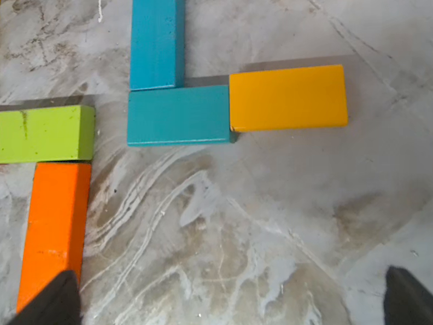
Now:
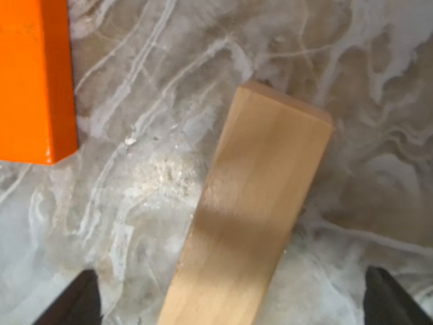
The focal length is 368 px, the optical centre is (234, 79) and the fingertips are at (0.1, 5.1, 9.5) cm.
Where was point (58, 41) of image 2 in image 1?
[75, 259]
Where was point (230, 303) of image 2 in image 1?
out of view
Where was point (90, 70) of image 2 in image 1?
[91, 278]
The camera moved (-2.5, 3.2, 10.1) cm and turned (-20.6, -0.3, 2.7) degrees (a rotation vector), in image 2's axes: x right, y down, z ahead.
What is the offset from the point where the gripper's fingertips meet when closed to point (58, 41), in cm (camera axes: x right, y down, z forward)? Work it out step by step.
Match in image 1: (75, 259)
Lens distortion: small, but non-square pixels can throw off triangulation
Estimated depth ~ 12.6 cm
Right of the camera = (x - centre x) * depth / focal length = (58 - 234) * 12.6 / 368 = -6.0 cm
Down from the camera = (y - centre y) * depth / focal length = (41 - 79) * 12.6 / 368 = -1.3 cm
Offset = (right, down, depth) - fingertips = (-6.0, -1.3, 12.6) - (0.1, 5.1, 9.5) = (-6.1, -6.4, 3.1) cm
Is that point where the fingertips would close? no
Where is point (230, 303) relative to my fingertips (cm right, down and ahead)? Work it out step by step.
Match in image 1: out of view, so can't triangulate
Estimated depth ~ 11.6 cm
Right of the camera ~ -0.1 cm
Down from the camera ~ 6.6 cm
Offset = (right, down, depth) - fingertips = (-0.1, 6.6, 11.6) - (0.1, 5.1, 9.5) = (-0.2, 1.5, 2.1) cm
Is that point where the fingertips would close? no
